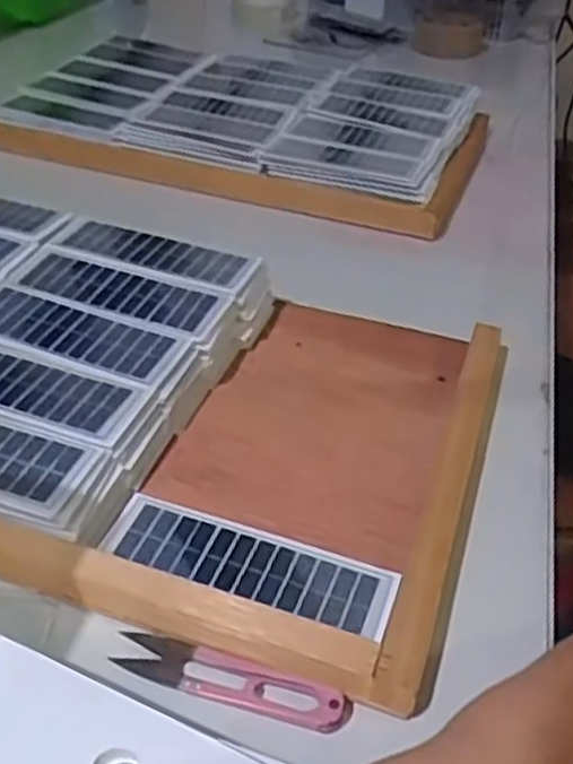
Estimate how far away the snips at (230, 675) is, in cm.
36.4
